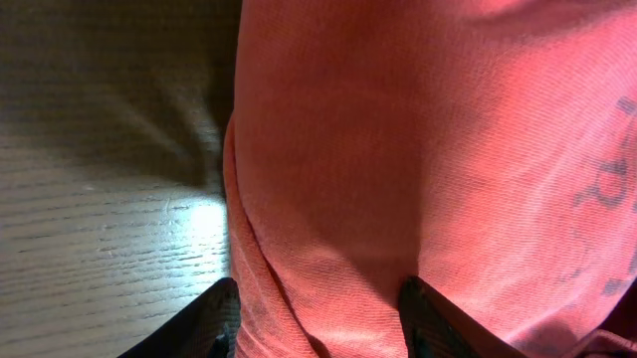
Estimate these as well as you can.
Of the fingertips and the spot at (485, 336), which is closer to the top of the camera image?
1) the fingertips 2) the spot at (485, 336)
1) the fingertips
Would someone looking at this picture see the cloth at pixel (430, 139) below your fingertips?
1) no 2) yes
1) no
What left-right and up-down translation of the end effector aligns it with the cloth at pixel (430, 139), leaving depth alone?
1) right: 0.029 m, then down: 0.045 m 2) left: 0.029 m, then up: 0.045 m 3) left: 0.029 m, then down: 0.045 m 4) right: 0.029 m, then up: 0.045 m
4) right: 0.029 m, then up: 0.045 m
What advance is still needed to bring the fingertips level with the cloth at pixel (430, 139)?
0.008 m
